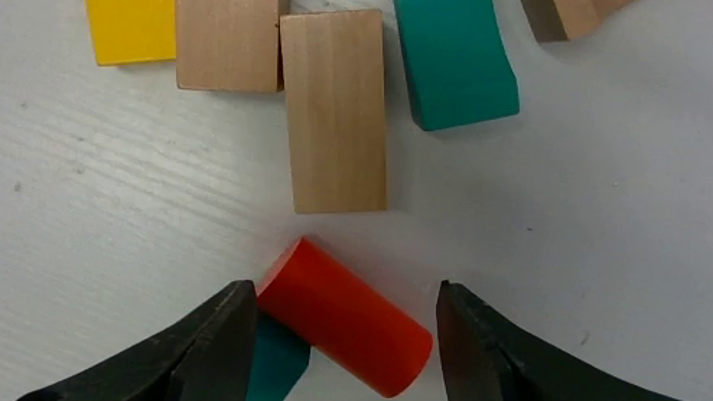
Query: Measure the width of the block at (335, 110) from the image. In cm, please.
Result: 2.4 centimetres
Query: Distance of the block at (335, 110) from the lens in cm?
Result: 14.2 centimetres
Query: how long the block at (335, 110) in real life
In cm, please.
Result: 5.0 centimetres
